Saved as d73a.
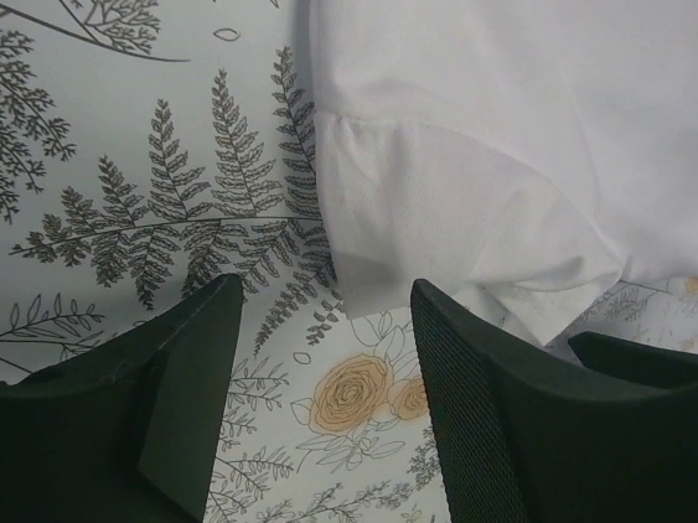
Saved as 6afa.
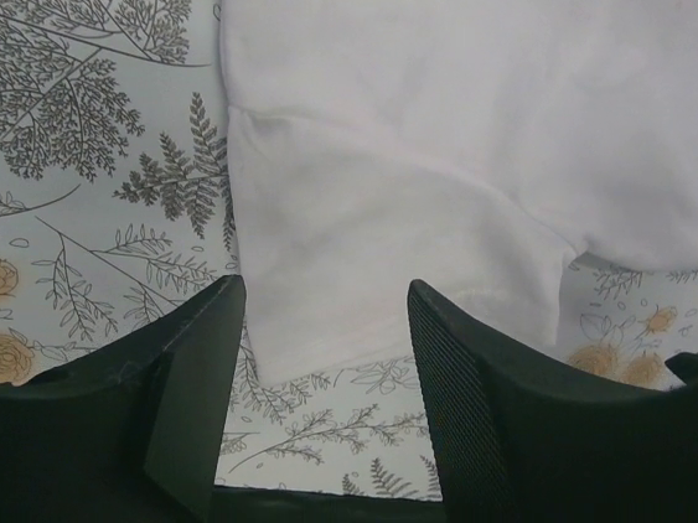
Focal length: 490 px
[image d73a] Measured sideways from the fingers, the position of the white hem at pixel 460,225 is 0.046 m to the right.
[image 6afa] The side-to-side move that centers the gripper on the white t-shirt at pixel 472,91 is 0.066 m to the right.
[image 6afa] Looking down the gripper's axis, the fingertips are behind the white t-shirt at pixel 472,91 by 0.104 m.
